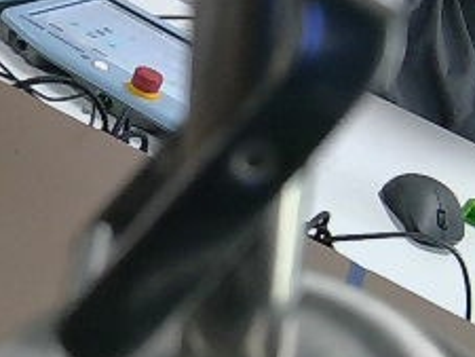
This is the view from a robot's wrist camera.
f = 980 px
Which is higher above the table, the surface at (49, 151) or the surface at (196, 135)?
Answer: surface at (196, 135)
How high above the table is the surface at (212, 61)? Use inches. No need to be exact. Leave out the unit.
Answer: 9
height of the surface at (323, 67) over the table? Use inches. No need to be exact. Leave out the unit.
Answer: 9
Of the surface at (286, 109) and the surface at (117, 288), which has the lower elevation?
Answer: surface at (117, 288)
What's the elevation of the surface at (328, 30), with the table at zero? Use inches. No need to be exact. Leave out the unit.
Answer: 10
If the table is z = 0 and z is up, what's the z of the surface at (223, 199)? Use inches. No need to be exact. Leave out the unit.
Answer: 9
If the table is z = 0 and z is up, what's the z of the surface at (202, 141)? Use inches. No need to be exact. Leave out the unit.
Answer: 9
